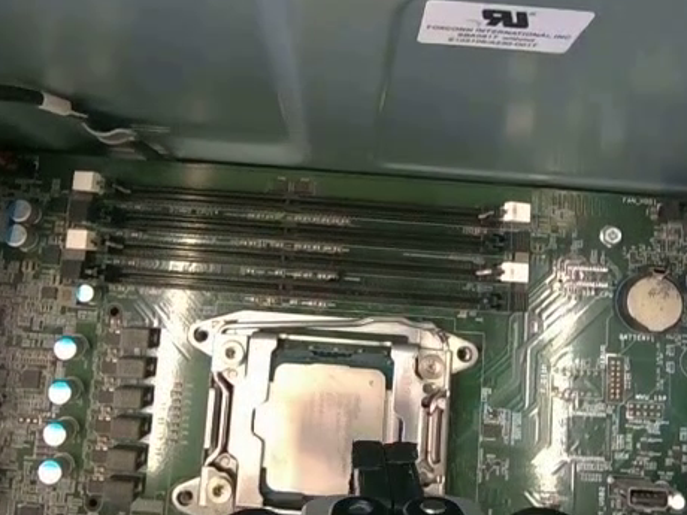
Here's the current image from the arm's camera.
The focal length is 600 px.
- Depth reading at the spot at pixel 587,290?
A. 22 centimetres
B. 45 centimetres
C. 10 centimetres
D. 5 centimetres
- A. 22 centimetres
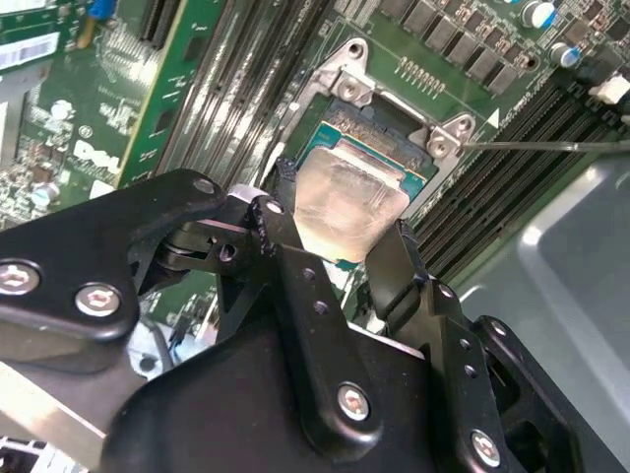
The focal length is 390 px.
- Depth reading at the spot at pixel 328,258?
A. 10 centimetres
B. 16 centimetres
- B. 16 centimetres
